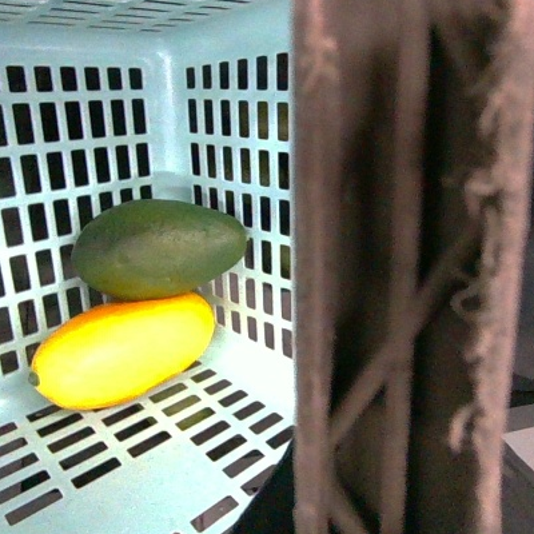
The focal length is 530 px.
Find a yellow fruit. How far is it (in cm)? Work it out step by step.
Location: (115, 351)
Opposite edges: (32, 372), (213, 331)
Apparent span = √((213 − 32)² + (372 − 331)²) = 186 px
Real span ≈ 9.7 cm
Distance = focal length × real span / apparent span = 530 × 9.7 / 186 = 27.6 cm
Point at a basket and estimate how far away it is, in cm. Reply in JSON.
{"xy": [92, 55], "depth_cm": 29.7}
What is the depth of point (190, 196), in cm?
33.8
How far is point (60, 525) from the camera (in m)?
0.22
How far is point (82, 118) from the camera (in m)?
0.30
